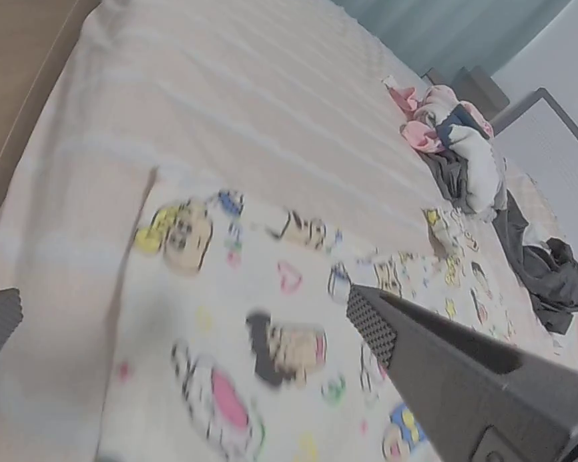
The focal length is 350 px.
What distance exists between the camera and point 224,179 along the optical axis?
0.248m

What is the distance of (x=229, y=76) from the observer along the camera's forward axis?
325mm

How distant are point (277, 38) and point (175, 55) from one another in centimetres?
25.0

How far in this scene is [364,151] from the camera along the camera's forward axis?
0.464m

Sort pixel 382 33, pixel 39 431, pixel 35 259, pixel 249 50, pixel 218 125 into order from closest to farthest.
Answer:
pixel 39 431
pixel 35 259
pixel 218 125
pixel 249 50
pixel 382 33

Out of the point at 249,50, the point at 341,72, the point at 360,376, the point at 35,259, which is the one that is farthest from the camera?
the point at 341,72

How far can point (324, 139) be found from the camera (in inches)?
15.67

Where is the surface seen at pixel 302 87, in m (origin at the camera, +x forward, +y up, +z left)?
(0.435, 0.184, -0.023)

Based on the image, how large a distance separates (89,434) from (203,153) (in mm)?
190

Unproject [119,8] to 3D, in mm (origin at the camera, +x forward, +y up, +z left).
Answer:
(318, 261, 194)

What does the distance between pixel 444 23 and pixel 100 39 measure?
6.120 feet

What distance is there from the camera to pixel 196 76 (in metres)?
0.286

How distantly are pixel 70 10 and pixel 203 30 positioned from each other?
78.7 centimetres

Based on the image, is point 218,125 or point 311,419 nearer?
point 311,419

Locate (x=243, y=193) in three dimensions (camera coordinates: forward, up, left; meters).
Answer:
(0.256, 0.027, 0.033)

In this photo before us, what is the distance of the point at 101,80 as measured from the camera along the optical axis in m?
0.231

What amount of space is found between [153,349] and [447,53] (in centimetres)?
216.2

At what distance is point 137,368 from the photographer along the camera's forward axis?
0.149 m

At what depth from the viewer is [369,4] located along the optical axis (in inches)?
54.98

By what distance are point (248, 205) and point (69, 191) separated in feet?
0.410

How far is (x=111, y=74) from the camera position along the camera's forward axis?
23.4cm

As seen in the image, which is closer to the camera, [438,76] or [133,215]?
[133,215]

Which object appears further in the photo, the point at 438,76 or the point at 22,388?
the point at 438,76
